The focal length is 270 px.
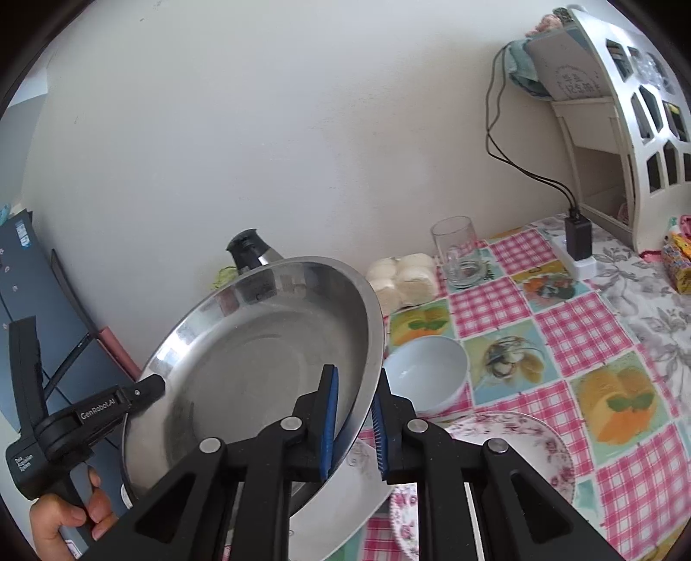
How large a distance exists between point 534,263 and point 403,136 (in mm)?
398

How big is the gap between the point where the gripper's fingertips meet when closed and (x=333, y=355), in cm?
3.2

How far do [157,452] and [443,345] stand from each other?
1.095 feet

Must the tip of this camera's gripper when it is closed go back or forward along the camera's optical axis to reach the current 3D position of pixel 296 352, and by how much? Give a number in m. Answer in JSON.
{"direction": "forward", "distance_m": 0.043}

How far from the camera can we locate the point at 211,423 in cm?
15.9

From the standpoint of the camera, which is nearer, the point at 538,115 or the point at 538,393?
the point at 538,393

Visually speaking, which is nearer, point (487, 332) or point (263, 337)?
point (263, 337)

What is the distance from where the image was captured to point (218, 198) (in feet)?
2.146

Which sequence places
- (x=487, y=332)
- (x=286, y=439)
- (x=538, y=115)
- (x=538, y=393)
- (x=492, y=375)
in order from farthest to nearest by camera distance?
1. (x=538, y=115)
2. (x=487, y=332)
3. (x=492, y=375)
4. (x=538, y=393)
5. (x=286, y=439)

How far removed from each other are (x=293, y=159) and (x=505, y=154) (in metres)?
0.526

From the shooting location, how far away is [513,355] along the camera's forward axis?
305mm

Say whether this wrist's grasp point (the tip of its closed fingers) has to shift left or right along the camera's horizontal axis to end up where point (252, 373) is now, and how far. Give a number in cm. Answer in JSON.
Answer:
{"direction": "left", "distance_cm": 7.0}

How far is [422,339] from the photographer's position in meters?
0.346

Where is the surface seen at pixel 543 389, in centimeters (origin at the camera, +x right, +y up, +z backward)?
(22.9, -10.2, -24.1)

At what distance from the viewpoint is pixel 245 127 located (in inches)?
21.02

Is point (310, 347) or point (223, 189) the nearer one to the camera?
point (310, 347)

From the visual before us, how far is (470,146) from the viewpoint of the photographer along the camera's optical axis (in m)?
0.496

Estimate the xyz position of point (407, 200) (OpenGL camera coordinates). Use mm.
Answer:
(138, 252, -598)

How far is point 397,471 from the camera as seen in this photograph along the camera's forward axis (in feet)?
0.208

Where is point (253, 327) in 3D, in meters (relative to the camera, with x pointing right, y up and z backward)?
(-0.080, -0.019, -0.206)

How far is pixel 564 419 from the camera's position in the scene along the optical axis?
7.79 inches

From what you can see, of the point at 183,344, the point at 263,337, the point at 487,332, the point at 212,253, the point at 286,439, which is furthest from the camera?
the point at 212,253

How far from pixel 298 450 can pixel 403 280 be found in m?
0.429

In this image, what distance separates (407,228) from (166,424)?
62.9 centimetres

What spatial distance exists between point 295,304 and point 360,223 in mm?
498

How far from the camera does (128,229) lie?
29.38 inches

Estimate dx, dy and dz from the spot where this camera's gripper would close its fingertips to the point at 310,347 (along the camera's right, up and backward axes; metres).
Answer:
(-0.027, 0.008, -0.041)
